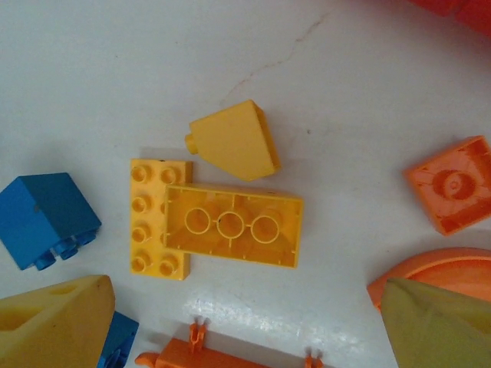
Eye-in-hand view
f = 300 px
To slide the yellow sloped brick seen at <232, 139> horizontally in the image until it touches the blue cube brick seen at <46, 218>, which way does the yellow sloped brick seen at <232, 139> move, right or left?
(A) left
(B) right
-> A
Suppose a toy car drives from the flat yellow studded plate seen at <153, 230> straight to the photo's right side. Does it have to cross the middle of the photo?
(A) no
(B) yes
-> B
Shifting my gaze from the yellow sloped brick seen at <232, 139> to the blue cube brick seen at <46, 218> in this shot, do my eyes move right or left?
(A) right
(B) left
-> B
